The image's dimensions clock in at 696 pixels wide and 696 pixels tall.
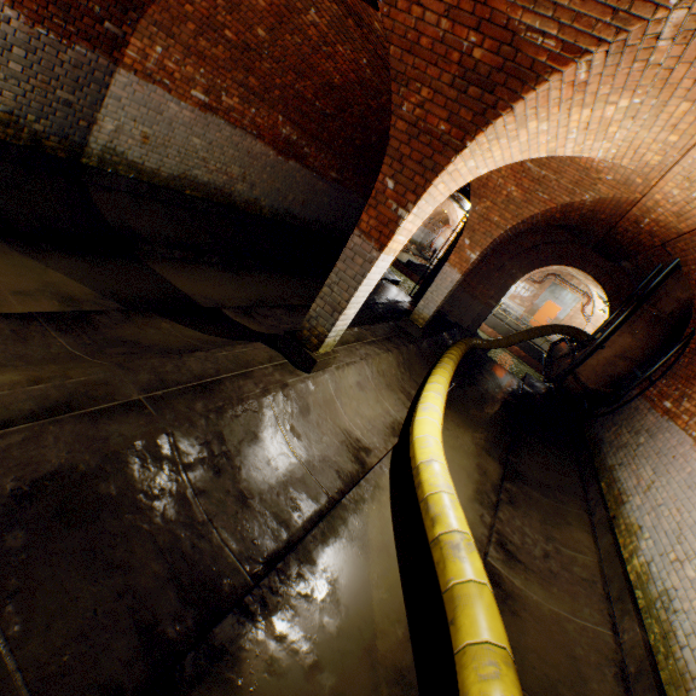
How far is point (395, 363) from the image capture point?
760 centimetres

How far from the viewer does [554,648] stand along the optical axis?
3869 mm

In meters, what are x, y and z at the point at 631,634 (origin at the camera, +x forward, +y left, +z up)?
(4.04, -2.89, -2.91)

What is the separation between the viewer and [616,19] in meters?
2.48

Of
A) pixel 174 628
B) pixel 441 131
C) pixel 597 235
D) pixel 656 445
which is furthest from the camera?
pixel 597 235

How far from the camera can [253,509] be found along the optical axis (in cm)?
334

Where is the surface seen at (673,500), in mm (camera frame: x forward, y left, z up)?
(5100, -4238, -1977)

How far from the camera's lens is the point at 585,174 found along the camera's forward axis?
246 inches

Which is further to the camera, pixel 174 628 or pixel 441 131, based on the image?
pixel 441 131

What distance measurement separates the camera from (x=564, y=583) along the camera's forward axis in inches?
188

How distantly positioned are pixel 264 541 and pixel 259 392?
1502mm

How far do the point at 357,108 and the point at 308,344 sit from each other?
7.11 metres

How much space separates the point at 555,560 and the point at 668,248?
6.06 m

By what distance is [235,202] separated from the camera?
9.10 metres

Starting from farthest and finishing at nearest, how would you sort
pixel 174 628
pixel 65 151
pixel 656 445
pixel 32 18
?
1. pixel 656 445
2. pixel 65 151
3. pixel 32 18
4. pixel 174 628

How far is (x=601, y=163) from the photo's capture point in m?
5.61

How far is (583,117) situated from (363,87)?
20.4 ft

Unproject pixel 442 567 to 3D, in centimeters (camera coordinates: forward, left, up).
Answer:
(348, -84, -193)

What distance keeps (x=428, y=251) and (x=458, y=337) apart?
1133 inches

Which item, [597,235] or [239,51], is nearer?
[239,51]

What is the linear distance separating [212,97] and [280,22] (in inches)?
68.5

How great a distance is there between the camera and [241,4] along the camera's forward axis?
19.2 feet

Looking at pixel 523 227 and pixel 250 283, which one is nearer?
pixel 250 283
